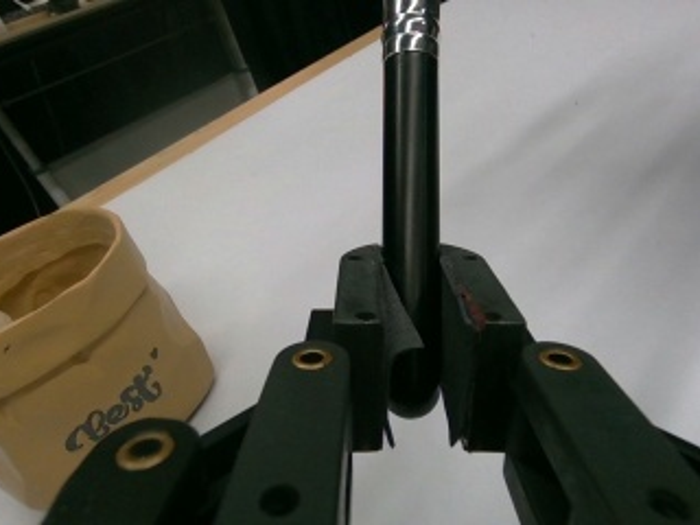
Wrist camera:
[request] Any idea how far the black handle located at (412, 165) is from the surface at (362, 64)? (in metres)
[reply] About 0.418 metres.
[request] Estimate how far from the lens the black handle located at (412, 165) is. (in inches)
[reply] About 3.5 inches.
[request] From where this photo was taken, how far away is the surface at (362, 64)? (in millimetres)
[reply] About 467 millimetres.
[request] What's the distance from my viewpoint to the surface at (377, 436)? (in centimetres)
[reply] About 7.6 centimetres.
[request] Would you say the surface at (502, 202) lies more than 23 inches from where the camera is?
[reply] No.
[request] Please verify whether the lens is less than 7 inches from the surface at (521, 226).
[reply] No.
